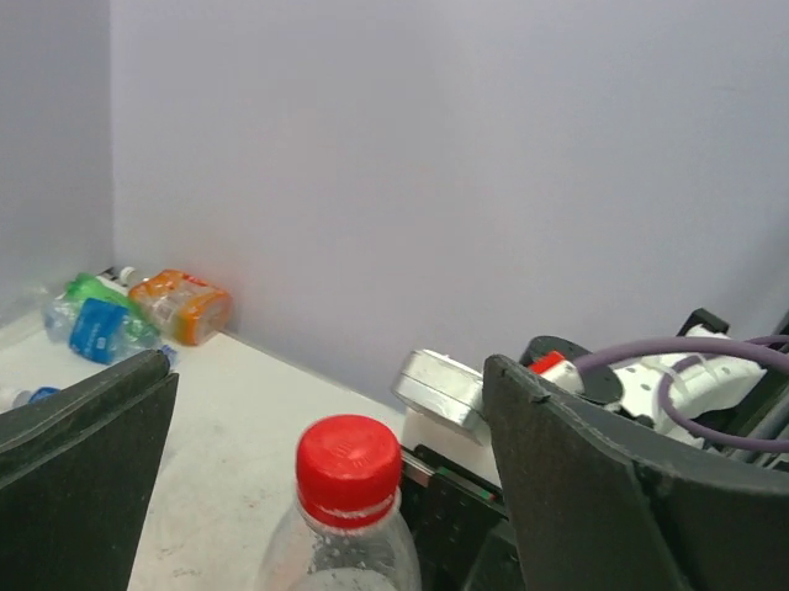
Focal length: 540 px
Would the left-right distance between the orange bottle at (x=188, y=307) and the cap at (x=326, y=470) start shrinking if the orange bottle at (x=188, y=307) rolled toward the left of the picture? Answer: no
Rejecting the object shown higher in the frame, which of the cap at (x=326, y=470) or the orange bottle at (x=188, y=307) would be chosen? Answer: the cap
To centre the orange bottle at (x=188, y=307) in the next shot, should the wrist yaw left or right? Answer: left
